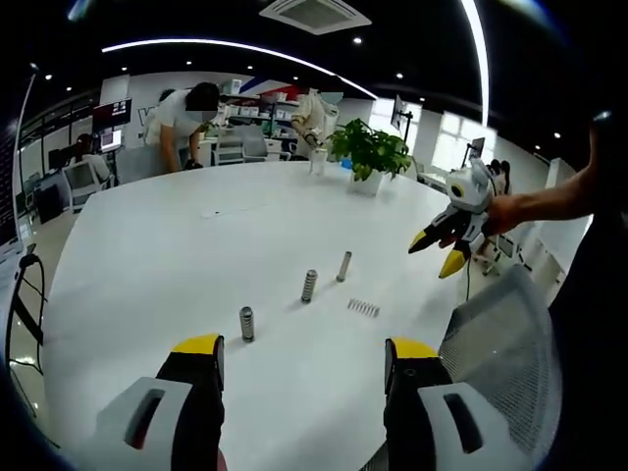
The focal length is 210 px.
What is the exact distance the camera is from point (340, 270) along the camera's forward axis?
36.4cm

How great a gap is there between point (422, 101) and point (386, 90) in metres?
1.098

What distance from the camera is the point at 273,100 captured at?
3.586 metres

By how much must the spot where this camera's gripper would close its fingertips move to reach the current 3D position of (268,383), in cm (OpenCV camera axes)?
(-4.9, 9.8, 7.8)

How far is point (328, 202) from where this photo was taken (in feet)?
2.368

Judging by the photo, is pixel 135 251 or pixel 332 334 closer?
pixel 332 334

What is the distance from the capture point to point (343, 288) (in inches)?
13.88

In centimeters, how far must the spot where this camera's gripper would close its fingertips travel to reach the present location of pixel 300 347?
14.7

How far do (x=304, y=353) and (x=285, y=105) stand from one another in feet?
20.210

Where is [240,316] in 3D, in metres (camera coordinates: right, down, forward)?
(-0.075, 0.079, 0.209)

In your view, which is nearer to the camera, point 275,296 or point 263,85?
point 275,296

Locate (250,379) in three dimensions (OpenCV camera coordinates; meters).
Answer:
(-0.066, 0.153, 0.193)

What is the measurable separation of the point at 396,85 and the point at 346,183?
5.277 m

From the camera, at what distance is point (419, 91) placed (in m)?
3.608

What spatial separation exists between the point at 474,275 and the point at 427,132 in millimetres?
4441

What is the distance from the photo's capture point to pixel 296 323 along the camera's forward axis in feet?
0.904

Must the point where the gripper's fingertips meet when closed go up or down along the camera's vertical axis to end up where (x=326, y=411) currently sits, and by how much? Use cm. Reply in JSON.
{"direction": "down", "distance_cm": 12.3}

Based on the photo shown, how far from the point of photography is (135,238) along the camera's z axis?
0.363 metres

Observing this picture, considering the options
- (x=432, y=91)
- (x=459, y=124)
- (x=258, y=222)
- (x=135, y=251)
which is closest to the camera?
(x=135, y=251)

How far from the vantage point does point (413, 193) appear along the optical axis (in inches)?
46.39

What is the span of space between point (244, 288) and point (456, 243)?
0.343 m

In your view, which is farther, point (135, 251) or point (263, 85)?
point (263, 85)

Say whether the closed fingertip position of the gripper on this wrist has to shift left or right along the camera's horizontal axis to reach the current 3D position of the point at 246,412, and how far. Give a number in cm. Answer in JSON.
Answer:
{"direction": "left", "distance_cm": 6.8}

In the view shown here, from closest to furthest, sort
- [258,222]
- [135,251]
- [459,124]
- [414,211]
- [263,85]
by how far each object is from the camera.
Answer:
[135,251] < [258,222] < [414,211] < [459,124] < [263,85]

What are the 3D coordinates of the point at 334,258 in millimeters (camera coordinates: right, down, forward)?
(52, 29, 430)

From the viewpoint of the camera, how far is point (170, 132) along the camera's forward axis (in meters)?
0.887

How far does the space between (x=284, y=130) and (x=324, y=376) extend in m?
5.618
